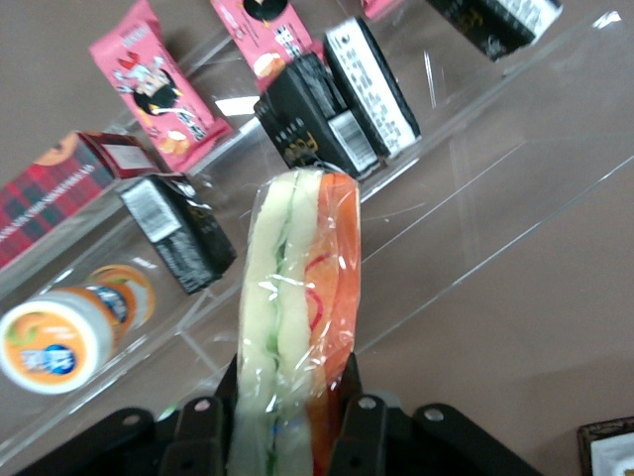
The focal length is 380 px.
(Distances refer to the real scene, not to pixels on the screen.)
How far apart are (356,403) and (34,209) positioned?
0.835ft

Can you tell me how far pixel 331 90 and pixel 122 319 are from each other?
0.19 m

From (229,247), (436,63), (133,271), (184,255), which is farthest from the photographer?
(436,63)

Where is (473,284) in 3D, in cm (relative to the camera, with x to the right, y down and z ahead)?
(15.0, 4.5, 37.6)

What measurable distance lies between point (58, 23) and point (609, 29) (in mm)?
484

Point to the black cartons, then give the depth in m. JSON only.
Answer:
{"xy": [317, 123], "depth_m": 0.211}

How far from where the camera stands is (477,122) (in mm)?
348

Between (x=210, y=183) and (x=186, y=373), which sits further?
(x=186, y=373)

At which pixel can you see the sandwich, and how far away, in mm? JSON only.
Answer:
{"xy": [296, 317], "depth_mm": 145}

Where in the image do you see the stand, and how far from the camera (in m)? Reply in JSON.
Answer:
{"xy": [475, 198], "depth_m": 0.360}

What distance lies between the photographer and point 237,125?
1.127ft

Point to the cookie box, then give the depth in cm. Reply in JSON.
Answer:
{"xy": [59, 192], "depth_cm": 24.9}

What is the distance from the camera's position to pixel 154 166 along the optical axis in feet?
1.02

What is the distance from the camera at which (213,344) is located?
0.38 m

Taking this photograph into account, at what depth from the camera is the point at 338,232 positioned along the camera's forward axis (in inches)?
6.56

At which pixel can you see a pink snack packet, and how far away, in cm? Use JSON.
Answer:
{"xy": [154, 84], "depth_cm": 27.8}

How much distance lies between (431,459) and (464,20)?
0.770 ft

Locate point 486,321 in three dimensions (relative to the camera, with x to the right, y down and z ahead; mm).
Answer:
(167, 84, 383)

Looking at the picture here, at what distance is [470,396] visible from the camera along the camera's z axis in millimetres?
397

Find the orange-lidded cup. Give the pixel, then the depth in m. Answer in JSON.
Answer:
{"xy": [53, 342], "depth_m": 0.204}

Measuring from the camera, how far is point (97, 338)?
0.680 ft

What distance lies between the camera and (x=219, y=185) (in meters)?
0.35

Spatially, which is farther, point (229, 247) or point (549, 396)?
point (549, 396)
